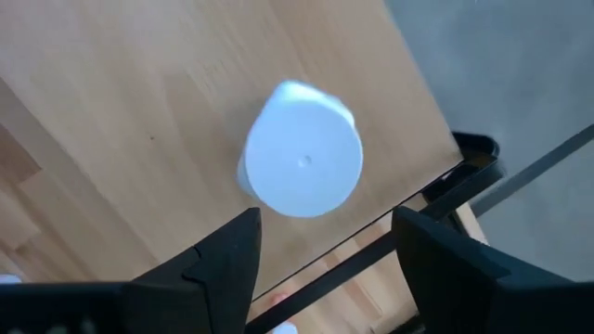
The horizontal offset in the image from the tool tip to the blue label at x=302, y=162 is 1 cm to the left.
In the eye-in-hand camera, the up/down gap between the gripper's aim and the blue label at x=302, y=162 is 2 cm up.
